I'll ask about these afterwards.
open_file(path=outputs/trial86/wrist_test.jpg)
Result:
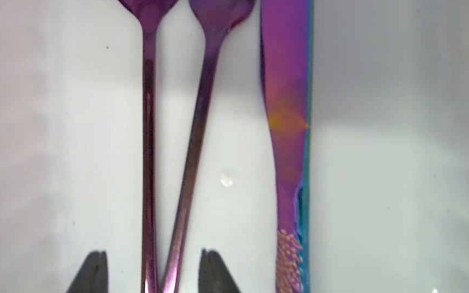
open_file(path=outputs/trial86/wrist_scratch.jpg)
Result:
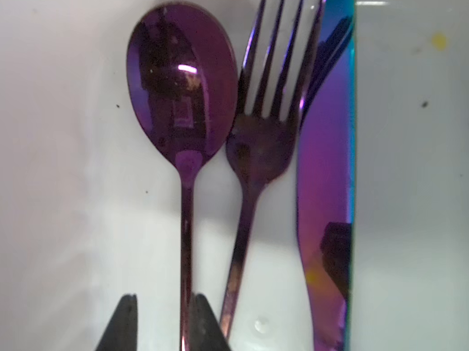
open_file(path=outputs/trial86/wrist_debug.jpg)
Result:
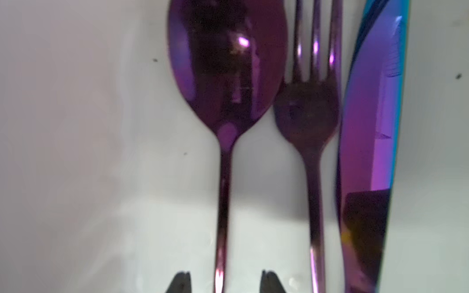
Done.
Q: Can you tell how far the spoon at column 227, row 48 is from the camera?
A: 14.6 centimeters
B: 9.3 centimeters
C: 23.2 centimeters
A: B
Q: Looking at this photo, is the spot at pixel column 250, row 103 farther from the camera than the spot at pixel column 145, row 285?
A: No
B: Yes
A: A
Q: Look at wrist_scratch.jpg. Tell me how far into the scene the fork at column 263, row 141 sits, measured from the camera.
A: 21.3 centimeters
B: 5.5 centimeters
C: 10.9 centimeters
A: C
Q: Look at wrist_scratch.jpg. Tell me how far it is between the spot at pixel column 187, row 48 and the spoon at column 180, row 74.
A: 0.8 centimeters.
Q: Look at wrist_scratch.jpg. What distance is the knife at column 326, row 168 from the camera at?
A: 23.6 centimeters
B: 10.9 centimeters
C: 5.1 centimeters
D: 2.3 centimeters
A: B
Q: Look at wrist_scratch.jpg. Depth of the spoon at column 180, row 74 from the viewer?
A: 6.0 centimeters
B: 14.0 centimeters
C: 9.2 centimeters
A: C
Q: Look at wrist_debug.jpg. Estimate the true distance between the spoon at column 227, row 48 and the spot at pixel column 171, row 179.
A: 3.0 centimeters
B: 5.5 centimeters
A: B
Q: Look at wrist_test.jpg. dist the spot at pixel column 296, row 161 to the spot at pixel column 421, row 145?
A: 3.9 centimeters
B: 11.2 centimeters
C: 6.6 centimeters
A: A
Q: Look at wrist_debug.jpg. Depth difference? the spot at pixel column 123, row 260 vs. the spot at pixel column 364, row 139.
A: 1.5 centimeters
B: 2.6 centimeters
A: B
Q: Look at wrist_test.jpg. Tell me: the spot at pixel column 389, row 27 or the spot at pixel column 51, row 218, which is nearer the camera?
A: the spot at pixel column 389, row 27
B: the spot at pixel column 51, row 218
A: A
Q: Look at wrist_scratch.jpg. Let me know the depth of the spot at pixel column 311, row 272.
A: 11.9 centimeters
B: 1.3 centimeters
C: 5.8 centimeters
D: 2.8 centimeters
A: A
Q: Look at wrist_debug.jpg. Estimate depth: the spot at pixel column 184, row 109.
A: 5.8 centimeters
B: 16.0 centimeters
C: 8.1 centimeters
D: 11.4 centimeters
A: D
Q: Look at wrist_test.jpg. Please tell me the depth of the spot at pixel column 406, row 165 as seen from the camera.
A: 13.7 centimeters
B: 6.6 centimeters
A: A
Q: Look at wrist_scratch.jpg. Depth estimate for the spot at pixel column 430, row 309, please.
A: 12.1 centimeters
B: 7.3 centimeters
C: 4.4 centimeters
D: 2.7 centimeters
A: A
